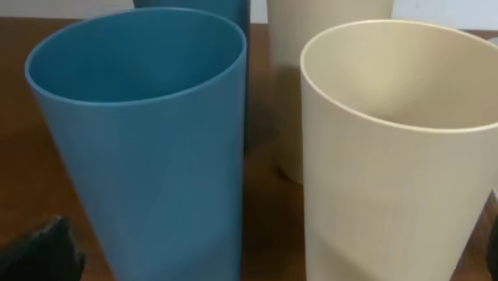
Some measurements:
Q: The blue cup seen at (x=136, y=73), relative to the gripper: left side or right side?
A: left
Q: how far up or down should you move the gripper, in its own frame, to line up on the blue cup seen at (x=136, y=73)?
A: down 23 mm
